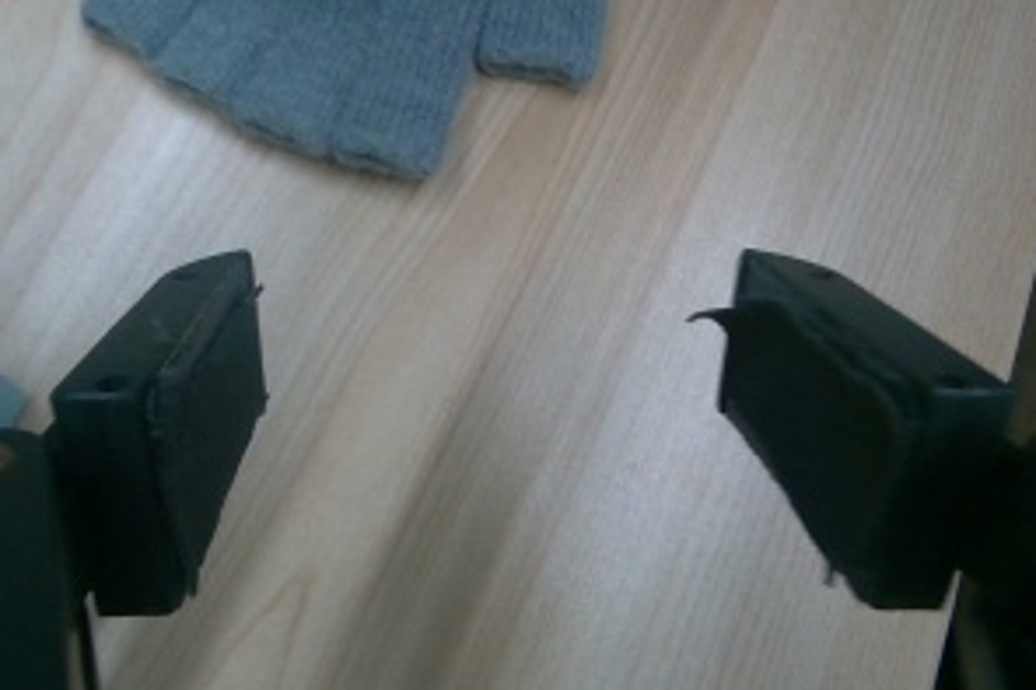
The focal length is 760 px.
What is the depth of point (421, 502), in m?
0.156
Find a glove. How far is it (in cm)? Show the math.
Position in the image: (313, 8)
Endpoints: (113, 38), (596, 38)
Size in pixels = 596 - 113 = 483 px
Physical size ≈ 11.3 cm
Distance = focal length · physical size / size in pixels = 760 · 11.3 / 483 = 17.8 cm
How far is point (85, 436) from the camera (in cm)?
7.1
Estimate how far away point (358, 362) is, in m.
0.163
